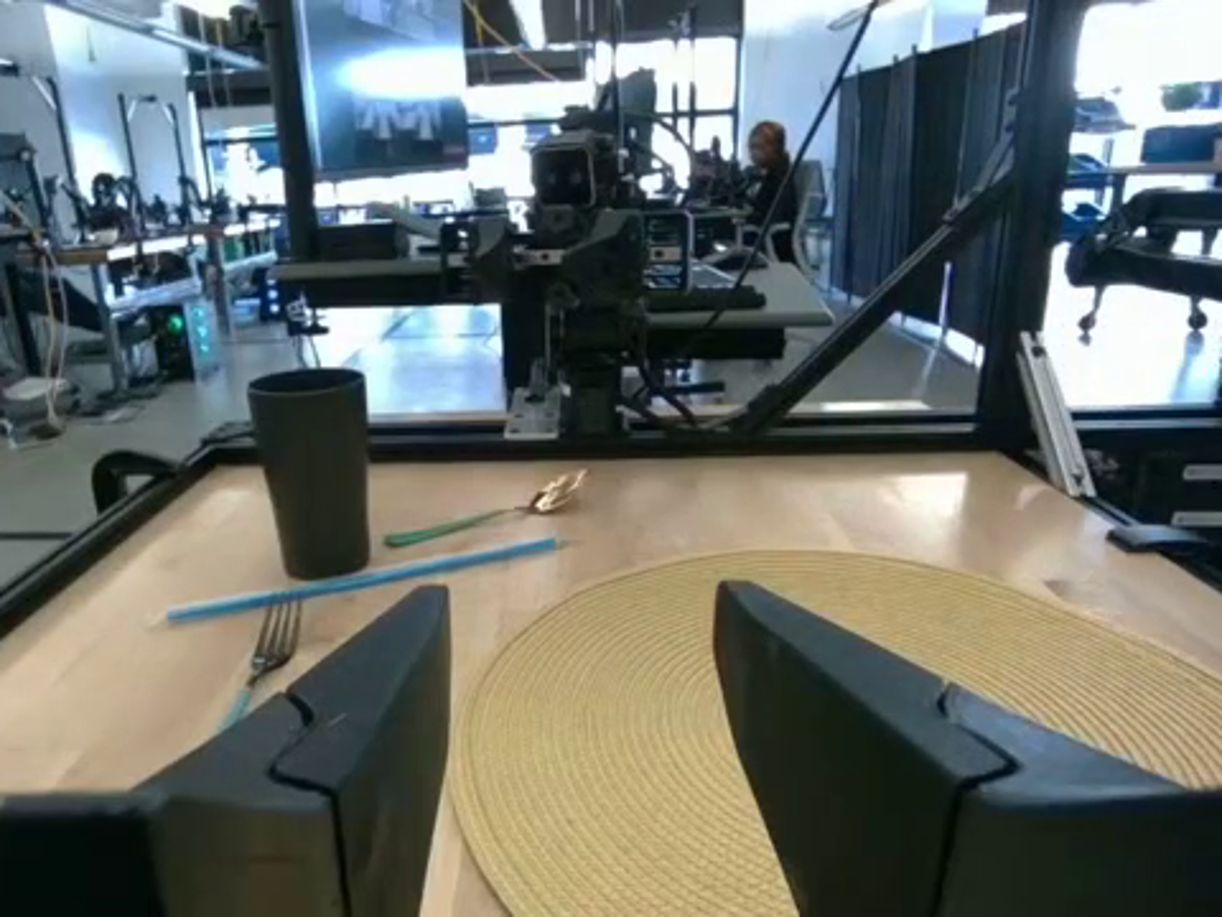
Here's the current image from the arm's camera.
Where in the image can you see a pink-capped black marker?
No pink-capped black marker in this image
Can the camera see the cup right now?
Yep
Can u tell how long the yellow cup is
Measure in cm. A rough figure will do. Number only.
Not in this picture
